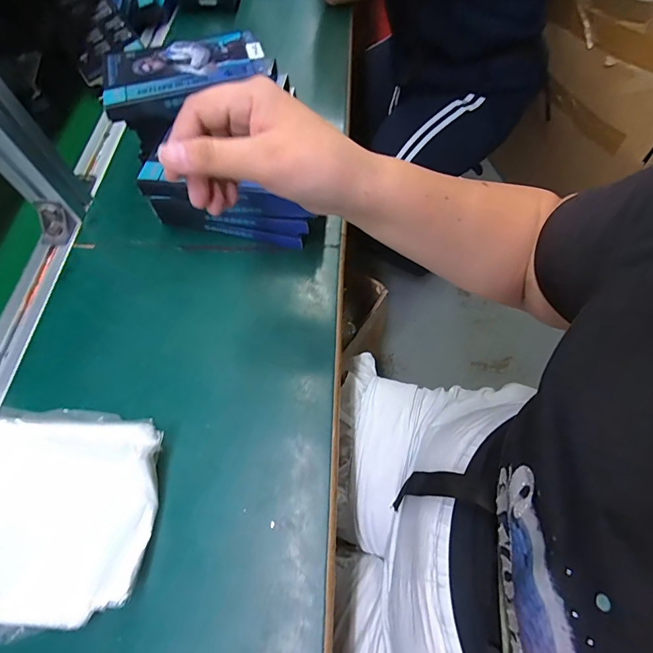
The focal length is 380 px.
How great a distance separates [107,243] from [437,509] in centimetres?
42.6

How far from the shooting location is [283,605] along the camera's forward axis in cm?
26.7

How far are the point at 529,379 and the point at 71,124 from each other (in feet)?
3.815

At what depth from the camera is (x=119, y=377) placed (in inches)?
13.67

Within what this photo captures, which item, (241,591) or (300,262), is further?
(300,262)

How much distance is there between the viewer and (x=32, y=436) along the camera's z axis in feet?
1.012

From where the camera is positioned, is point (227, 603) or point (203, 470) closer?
point (227, 603)

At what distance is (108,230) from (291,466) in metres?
0.334

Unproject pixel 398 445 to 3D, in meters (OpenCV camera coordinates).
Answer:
(0.080, 0.132, 0.425)

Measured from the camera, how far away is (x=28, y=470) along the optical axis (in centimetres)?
29.9

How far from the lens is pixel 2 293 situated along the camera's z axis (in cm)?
42.5

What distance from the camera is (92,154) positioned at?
49.0cm

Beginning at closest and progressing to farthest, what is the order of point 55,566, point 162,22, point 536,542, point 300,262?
point 536,542 < point 55,566 < point 300,262 < point 162,22

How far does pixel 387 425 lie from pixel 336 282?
0.576ft

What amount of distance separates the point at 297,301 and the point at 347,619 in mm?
323

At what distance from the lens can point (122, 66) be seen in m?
0.391

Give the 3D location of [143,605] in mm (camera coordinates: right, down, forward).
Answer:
(-128, 194, 267)

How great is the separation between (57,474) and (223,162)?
0.269m

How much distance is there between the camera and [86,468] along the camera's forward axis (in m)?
0.297

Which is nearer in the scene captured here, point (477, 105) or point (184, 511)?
point (184, 511)

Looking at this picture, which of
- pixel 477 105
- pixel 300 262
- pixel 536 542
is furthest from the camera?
pixel 477 105

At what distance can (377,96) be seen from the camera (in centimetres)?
94.9

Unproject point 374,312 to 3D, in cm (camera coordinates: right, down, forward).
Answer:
(10.0, -3.0, 79.5)
